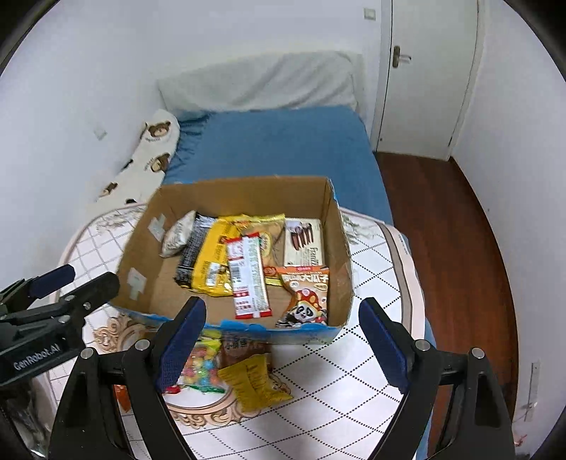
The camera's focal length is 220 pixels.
Query: For this image, determine the depth of the point at (226,155).
Result: 1090mm
Query: Estimate how far from the lens the point at (248,139) is.
Result: 1145mm
Query: Work out which of the point at (432,251) and the point at (113,225) is closer to the camera.
Result: the point at (113,225)
Query: Please tell me the depth of the point at (238,56) as seen from the camera.
Result: 1059mm
